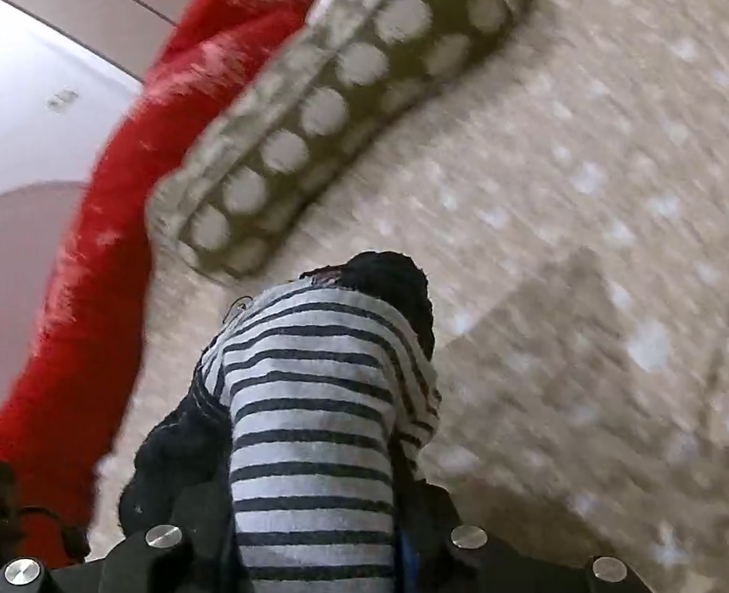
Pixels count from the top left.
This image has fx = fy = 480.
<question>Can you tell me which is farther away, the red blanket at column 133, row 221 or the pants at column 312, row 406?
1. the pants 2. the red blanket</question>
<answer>2</answer>
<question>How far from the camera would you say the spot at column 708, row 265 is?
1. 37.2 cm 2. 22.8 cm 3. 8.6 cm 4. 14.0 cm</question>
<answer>4</answer>
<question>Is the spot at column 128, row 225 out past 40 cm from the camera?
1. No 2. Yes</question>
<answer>2</answer>
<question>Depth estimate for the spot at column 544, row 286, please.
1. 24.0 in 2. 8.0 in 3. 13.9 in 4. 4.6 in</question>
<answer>2</answer>
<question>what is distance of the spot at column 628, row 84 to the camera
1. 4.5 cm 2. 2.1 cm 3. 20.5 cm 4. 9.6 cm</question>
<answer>3</answer>
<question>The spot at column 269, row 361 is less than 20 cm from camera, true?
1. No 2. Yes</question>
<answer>2</answer>
